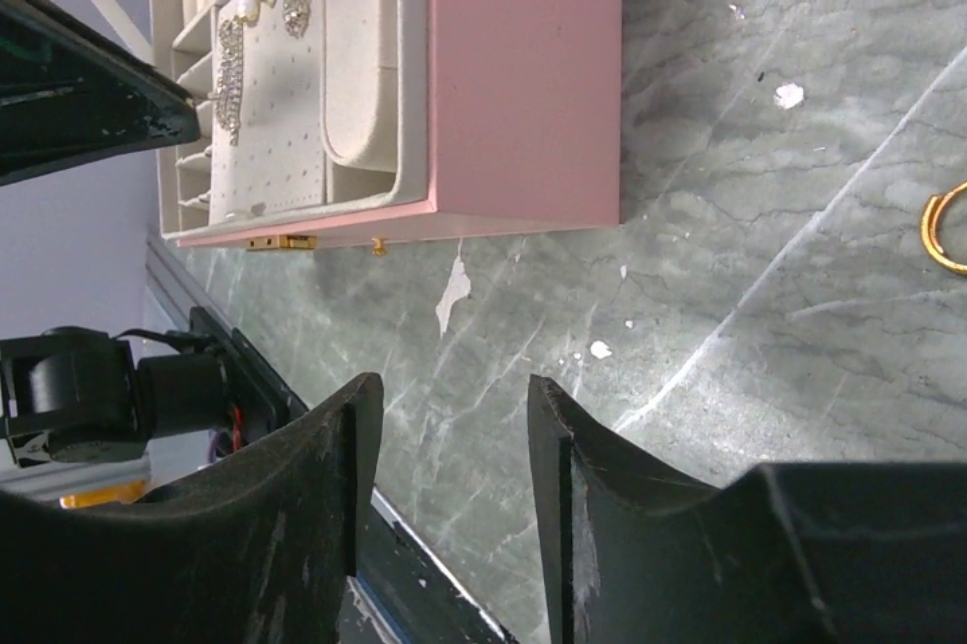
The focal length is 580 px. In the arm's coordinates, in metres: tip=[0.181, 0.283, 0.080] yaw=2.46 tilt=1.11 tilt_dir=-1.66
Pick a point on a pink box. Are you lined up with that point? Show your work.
Pink box: pixel (523, 57)
Going straight down, the gripper lands at: (622, 369)
Gap right in the image ≈ 0.003 m
Gap up in the image ≈ 0.090 m
Image right, in the arm's axes = (cos(yaw), sin(yaw)) = (cos(2.46), sin(2.46)) = (-0.777, 0.630)
Image up, in the arm's axes = (-sin(yaw), cos(yaw)) = (-0.630, -0.777)
Move = gap right × image right + gap up × image up = 0.003 × (-0.777, 0.630) + 0.090 × (-0.630, -0.777) = (-0.059, -0.068) m
New position = tip + move = (0.181, 0.283) + (-0.059, -0.068) = (0.122, 0.215) m
Length of the move = √((-0.059)² + (-0.068)²) = 0.090 m
Lined up (within 0.02 m)? 0.090 ≥ 0.02, so no
